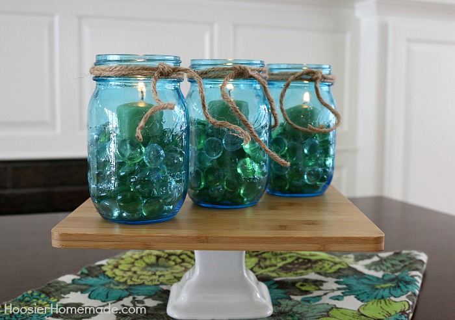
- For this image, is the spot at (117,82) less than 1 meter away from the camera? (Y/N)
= Y.
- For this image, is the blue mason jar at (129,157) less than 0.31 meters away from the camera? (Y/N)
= N.
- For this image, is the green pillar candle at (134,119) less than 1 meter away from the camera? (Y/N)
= Y.
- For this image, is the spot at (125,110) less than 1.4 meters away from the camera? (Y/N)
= Y.
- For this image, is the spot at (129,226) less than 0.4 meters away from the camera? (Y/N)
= N.
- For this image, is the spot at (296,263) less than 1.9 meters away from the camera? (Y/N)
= Y.
